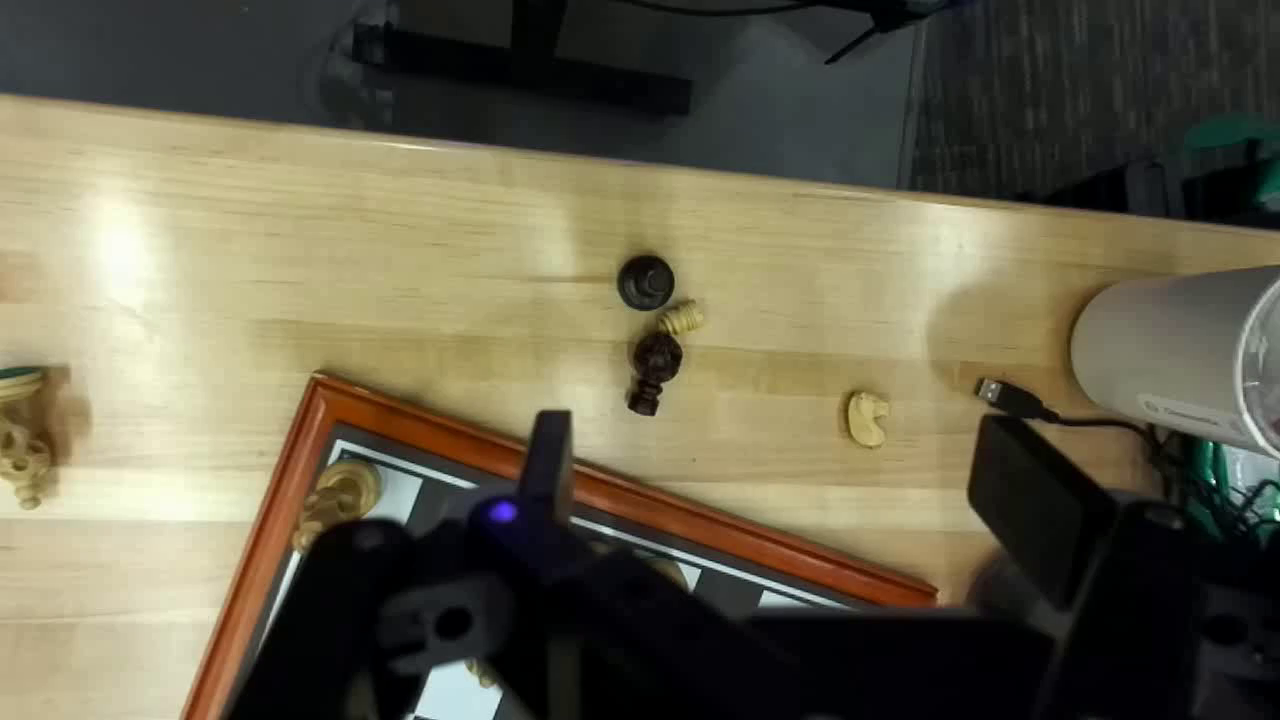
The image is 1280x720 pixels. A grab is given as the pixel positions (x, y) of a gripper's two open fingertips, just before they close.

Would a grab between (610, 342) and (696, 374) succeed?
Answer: Yes

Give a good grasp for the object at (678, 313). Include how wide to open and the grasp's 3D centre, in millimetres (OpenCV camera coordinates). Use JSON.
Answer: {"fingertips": [[613, 335], [716, 328]], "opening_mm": 58, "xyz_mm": [13, -16, 406]}

